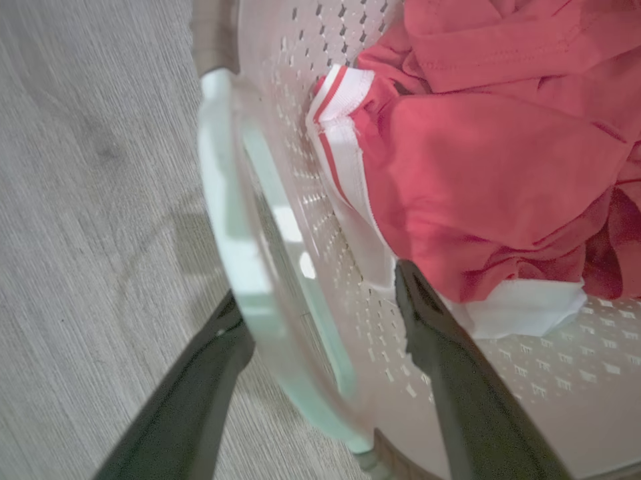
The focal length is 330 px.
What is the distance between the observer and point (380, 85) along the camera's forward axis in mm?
166

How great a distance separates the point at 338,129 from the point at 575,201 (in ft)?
0.436

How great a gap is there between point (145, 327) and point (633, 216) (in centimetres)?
34.8

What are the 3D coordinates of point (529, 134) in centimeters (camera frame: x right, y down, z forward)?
(10.9, -5.5, 16.1)

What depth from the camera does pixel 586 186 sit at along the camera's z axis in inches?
6.42

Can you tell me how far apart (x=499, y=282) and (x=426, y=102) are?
106 millimetres

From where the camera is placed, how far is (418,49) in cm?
15.7

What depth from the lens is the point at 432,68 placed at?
160 millimetres

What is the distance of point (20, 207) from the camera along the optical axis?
0.263m

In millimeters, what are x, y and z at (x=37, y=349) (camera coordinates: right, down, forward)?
(-237, 91, 280)

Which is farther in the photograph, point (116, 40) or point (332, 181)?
point (116, 40)

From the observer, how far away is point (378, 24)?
16.3 centimetres

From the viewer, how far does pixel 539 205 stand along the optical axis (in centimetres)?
16.6

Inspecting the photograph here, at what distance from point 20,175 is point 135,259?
11.1 cm

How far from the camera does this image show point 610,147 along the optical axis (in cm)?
16.0

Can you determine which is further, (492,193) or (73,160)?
(73,160)

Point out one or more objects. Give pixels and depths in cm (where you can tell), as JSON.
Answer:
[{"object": "white handle", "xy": [230, 219]}, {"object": "basket wall", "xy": [582, 373], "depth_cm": 13.8}]

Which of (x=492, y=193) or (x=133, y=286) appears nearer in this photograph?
(x=492, y=193)
